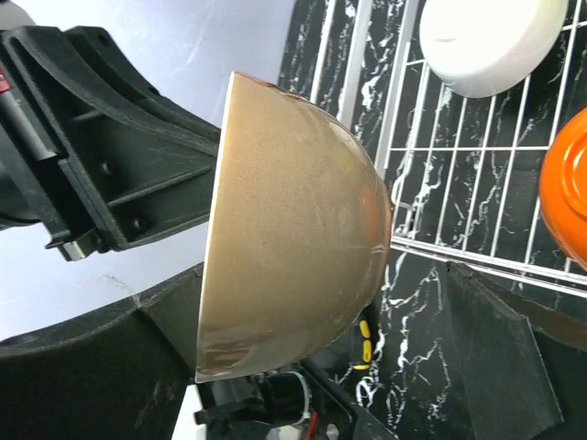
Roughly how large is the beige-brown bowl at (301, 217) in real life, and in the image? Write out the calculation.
Real size ~ 8.9 cm
Opposite edges: (284, 364), (313, 106)
Size in pixels = sqrt((313 - 284)**2 + (364 - 106)**2) = 260 px
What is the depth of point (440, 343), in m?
0.374
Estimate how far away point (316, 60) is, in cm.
60.0
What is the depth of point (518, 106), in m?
0.339
